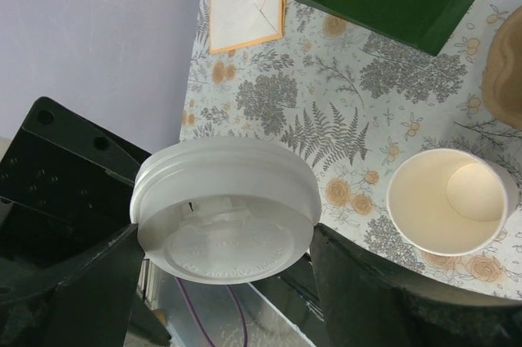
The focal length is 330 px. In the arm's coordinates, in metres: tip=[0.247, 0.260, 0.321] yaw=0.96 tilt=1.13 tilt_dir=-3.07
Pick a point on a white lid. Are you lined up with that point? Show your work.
White lid: at (226, 202)
Spot straight below the gripper: (226, 224)
Error right in the image ≈ 0.024 m
Error up in the image ≈ 0.015 m
Image right, in the arm's axes = (cos(yaw), sin(yaw)) = (cos(0.96), sin(0.96)) = (0.574, 0.819)
Image up, in the arm's axes = (-sin(yaw), cos(yaw)) = (-0.819, 0.574)
Move = error right * image right + error up * image up = 0.024 * (0.574, 0.819) + 0.015 * (-0.819, 0.574) = (0.001, 0.028) m
Goal = tip + move = (0.247, 0.260) + (0.001, 0.028) = (0.248, 0.288) m
Distance to move = sqrt(0.001^2 + 0.028^2) = 0.028 m
Lined up (within 0.02 m)? 0.028 >= 0.02, so no
